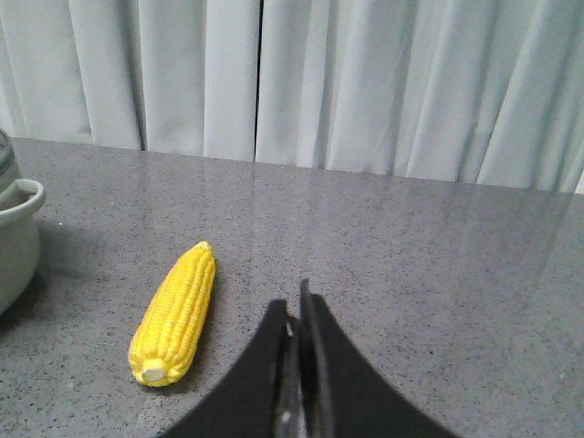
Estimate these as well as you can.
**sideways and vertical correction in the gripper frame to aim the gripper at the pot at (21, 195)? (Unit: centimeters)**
left: 23.4, then down: 5.5

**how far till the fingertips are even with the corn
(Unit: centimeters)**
18.4

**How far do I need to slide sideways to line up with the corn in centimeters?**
left: 10.0

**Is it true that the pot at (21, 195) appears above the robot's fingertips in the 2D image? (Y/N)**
Y.

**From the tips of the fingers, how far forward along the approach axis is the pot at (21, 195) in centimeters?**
26.8

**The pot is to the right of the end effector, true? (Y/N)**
N.

